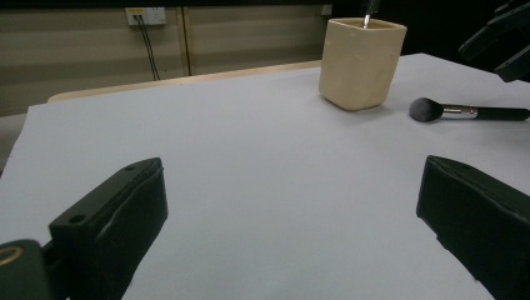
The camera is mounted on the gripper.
Would you mind estimating how wide the cup seen at <361, 53> is (inches)? 3.7
Measure the makeup brush seen at <425, 109> to the cup seen at <361, 53>, straight line. (Unit: inches) 4.6
